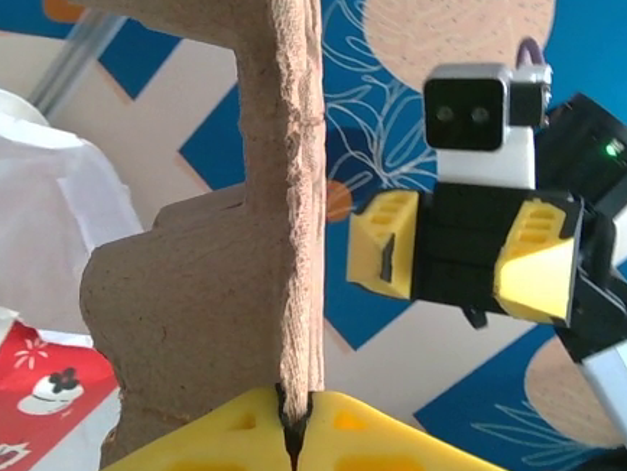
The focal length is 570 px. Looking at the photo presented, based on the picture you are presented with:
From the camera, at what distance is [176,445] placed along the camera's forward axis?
0.241ft

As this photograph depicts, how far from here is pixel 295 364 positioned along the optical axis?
0.276 ft

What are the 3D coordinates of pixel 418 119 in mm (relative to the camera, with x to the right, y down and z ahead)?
(141, -158, 771)

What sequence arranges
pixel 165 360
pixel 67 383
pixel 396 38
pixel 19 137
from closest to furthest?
pixel 165 360
pixel 67 383
pixel 19 137
pixel 396 38

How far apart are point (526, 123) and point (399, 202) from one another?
0.076 meters

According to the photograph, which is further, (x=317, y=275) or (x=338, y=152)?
(x=338, y=152)

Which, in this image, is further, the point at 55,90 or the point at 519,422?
the point at 55,90

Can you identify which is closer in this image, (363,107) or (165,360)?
(165,360)

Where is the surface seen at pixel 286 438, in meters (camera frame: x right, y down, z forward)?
(-0.004, 0.027, 0.077)

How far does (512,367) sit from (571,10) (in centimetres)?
47.3

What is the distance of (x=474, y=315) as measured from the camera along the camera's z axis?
322 millimetres

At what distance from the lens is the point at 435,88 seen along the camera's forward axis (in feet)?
0.971

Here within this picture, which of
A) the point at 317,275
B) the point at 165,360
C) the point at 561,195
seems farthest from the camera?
the point at 561,195

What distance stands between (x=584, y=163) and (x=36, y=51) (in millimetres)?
808

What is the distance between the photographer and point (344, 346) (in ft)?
2.871

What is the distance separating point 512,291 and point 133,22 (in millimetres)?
821

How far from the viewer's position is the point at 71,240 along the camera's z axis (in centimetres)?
45.3

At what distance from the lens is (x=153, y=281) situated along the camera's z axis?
11.8cm

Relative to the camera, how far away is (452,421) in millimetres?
849

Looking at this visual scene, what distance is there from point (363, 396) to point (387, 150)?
1.234ft

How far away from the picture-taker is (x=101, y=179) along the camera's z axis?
46.8cm

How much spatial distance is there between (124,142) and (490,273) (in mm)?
755

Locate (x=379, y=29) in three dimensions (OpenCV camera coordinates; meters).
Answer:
(0.089, -0.279, 0.762)
